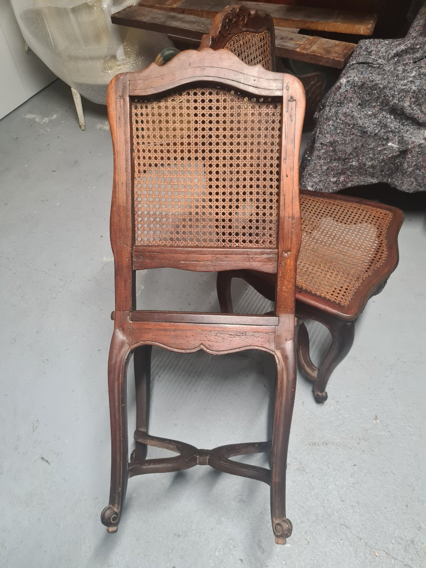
Q: Tell me the distance from the viewpoint to the wooden slat seen at (202,26). Answer in a sentence.
A: That's 7.7 ft.
Q: Depth of the chair backrest frame seen at (123,173) from the viewer? Answer in a sentence.
A: It's roughly 4.1 ft from the lens.
Q: Is the chair back post seen at (289,205) nearer to the point the photo was taken from than point (386,83)? True or false?
A: true
Q: Point (40,309) — depth? Answer in a sentence.
A: I'd estimate 6.6 ft.
Q: Give me the depth of point (82,367). Answer in a sentence.
A: That's 6.0 ft.
